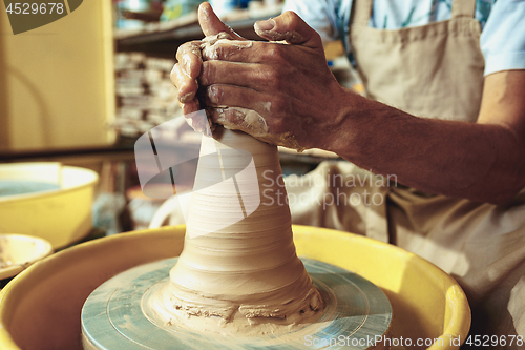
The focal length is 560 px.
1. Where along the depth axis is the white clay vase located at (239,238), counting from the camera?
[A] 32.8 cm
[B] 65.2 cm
[B] 65.2 cm
